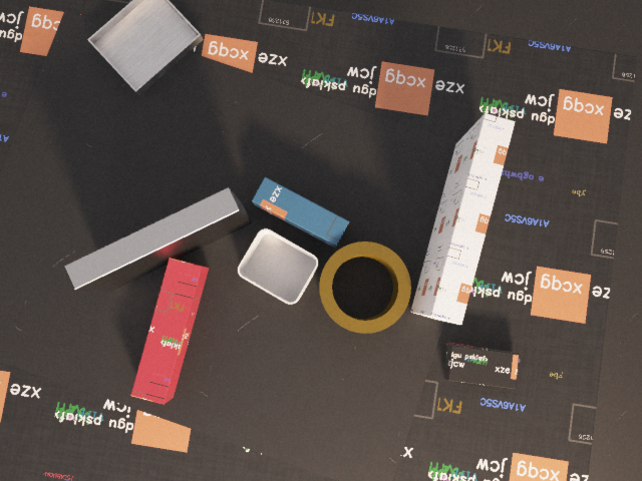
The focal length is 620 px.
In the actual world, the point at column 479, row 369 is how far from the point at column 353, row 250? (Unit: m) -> 0.205
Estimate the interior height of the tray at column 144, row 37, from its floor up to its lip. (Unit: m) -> 0.013
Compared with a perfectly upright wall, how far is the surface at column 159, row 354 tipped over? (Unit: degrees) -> 90
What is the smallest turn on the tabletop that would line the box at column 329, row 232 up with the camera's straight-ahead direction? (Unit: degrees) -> 66
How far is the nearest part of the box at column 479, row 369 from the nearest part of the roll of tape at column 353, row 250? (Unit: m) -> 0.071
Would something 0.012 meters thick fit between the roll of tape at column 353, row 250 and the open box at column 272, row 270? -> no
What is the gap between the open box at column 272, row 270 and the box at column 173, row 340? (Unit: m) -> 0.041
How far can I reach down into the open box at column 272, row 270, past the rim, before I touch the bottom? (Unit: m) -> 0.041
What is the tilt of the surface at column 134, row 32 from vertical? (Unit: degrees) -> 90
